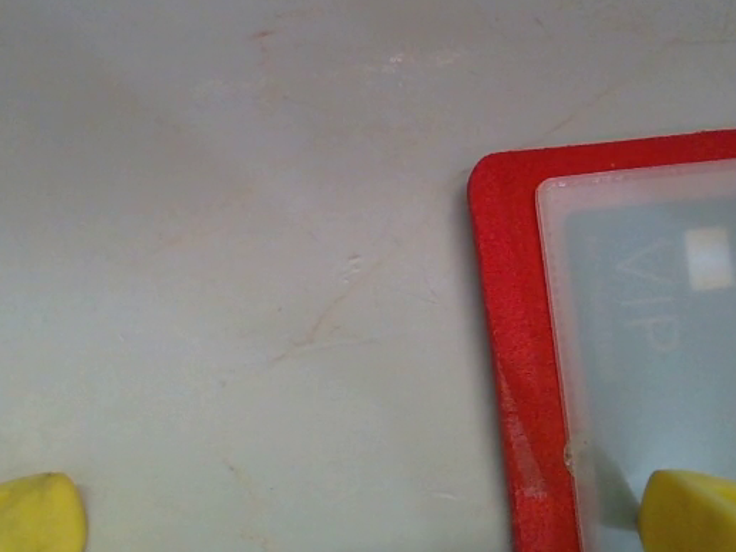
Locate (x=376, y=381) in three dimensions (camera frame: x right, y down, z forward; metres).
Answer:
(0.001, 0.019, 0.099)

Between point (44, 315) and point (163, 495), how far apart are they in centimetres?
3.8

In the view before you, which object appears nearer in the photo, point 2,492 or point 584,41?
point 2,492

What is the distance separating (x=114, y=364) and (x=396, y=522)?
0.06m

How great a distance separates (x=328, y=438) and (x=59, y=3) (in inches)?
3.71

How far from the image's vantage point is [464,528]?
0.10 metres

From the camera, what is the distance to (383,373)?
99mm

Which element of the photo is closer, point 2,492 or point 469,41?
point 2,492

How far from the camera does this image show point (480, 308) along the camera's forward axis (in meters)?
0.10

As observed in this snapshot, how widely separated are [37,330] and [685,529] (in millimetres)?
109

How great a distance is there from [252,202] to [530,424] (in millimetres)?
63

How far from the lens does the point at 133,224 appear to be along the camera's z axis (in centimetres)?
9.9

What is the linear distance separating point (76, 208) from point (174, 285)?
23mm

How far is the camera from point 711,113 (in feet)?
0.36

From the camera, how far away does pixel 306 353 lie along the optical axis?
9.9 centimetres

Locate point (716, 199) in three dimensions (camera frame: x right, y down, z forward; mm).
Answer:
(66, -14, 107)

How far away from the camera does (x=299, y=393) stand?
98 millimetres

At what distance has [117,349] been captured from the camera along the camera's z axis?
9.6cm

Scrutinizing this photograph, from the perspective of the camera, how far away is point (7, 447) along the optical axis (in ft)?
0.30

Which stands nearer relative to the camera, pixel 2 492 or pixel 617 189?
pixel 2 492

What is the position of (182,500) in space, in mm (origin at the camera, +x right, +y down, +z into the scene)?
(-32, 39, 94)
